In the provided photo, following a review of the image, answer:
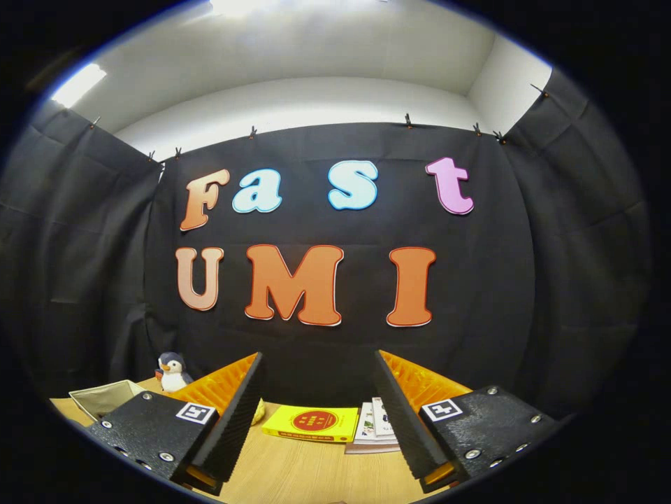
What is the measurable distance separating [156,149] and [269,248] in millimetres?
1575

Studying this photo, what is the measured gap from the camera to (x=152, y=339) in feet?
2.874

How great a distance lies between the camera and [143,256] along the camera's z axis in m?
0.977

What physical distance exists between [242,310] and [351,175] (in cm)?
74.0

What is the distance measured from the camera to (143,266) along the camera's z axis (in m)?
0.966

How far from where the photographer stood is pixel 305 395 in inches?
27.97

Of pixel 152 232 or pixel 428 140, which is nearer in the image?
pixel 428 140

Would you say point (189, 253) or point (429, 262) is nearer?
point (429, 262)

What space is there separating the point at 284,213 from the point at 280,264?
227 millimetres

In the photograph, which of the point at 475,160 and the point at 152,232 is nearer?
the point at 475,160

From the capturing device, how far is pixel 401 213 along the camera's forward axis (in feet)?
2.542

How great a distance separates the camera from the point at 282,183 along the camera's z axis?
90.1 cm

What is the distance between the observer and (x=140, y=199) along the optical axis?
0.989 m

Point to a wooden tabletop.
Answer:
(293, 469)

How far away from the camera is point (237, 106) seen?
1174 millimetres

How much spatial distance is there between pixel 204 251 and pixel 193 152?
2.613ft

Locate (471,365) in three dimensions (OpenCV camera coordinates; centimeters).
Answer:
(50.3, 46.0, 62.5)

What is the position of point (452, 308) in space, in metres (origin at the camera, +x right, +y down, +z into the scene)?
(0.399, 0.213, 0.685)
